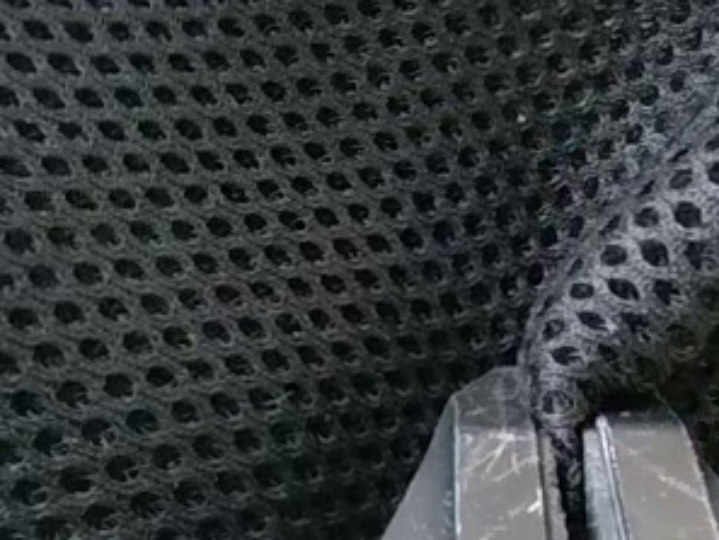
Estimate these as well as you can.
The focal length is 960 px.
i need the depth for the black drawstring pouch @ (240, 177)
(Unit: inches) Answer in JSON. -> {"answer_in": 4.2}
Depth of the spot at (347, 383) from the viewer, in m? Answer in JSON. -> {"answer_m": 0.099}
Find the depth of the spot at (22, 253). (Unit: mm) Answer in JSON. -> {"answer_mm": 95}
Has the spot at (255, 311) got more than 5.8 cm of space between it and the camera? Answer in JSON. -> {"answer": true}
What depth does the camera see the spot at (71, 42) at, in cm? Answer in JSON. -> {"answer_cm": 10.7}
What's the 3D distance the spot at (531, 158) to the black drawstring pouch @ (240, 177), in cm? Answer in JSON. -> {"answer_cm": 3.3}
